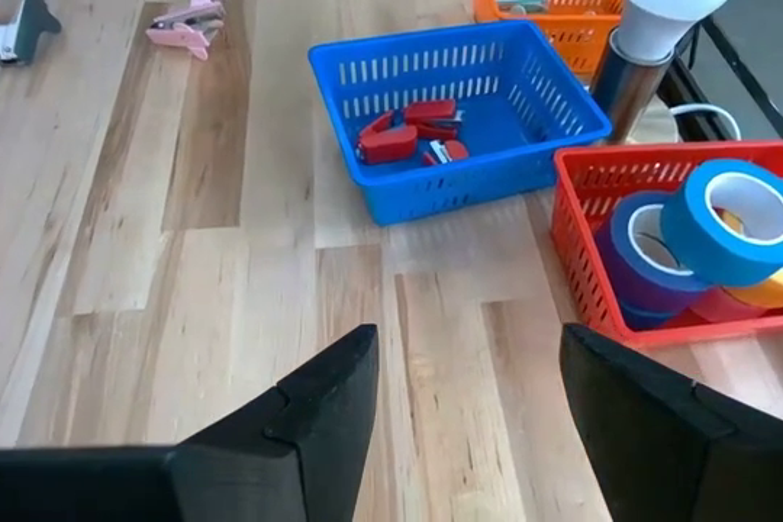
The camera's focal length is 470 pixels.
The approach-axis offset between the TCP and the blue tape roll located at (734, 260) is 10 cm.
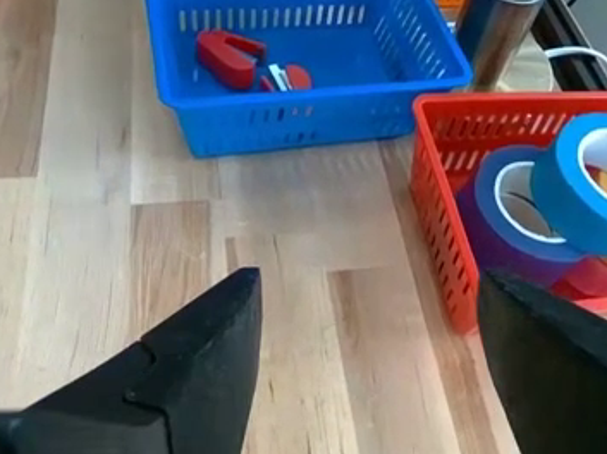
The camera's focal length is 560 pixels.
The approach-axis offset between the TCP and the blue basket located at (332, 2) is 27 cm.
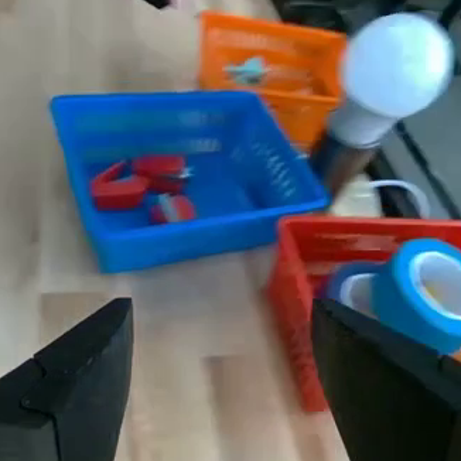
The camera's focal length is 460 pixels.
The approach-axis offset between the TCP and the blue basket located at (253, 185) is 24 cm.
